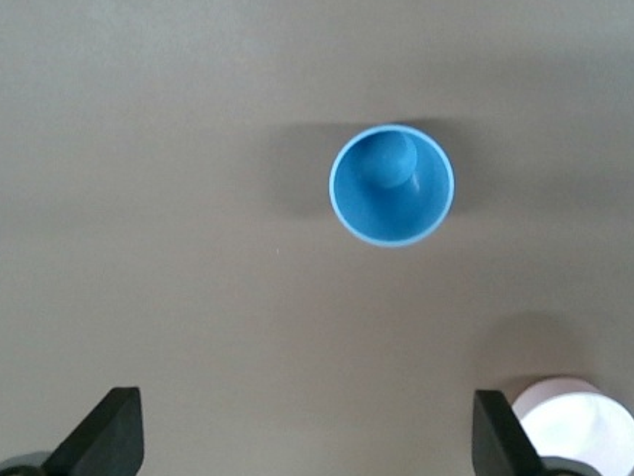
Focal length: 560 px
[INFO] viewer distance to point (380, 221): 42 centimeters
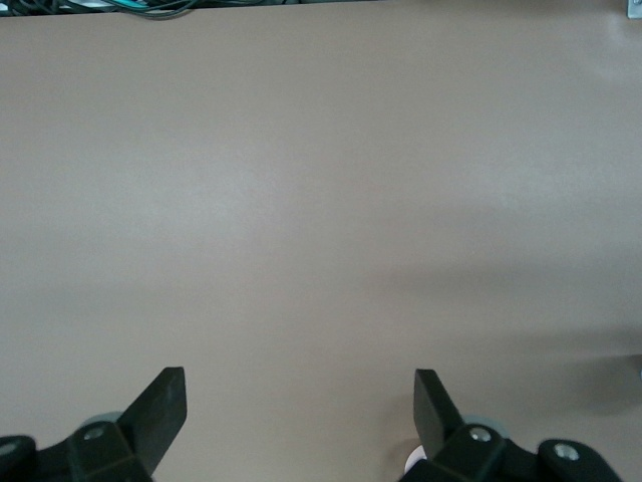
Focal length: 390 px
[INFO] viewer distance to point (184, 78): 52 centimeters
